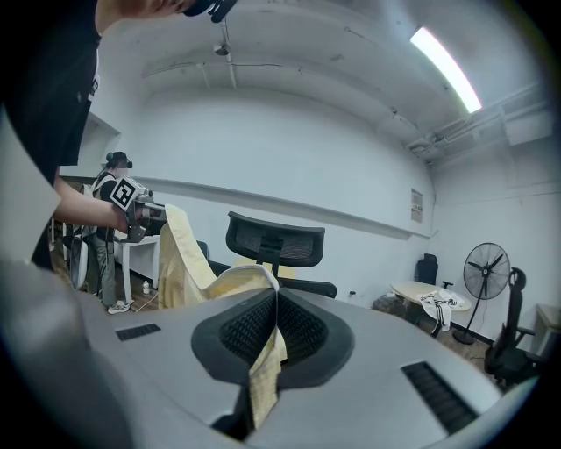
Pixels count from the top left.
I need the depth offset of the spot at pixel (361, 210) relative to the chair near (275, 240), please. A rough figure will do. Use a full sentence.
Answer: The offset in depth of the spot at pixel (361, 210) relative to the chair near (275, 240) is 1.2 meters.
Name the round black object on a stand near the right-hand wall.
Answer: A pedestal fan.
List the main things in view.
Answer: In view are a gripper holding yellow cloth, office chairs, a standing fan, a table with things on it, a ceiling light, a person in a hat and part of another person.
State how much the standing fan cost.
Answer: The photo can't show what the fan cost.
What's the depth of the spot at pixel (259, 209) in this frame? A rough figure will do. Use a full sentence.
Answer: From the viewpoint of this photo, the spot at pixel (259, 209) is 1.6 meters away.
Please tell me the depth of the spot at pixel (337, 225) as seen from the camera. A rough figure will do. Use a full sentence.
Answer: Seen from the camera, the spot at pixel (337, 225) lies at a depth of 1.7 meters.
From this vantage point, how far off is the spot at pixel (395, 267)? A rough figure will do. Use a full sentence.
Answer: The distance between the lens and the spot at pixel (395, 267) is 1.8 meters.
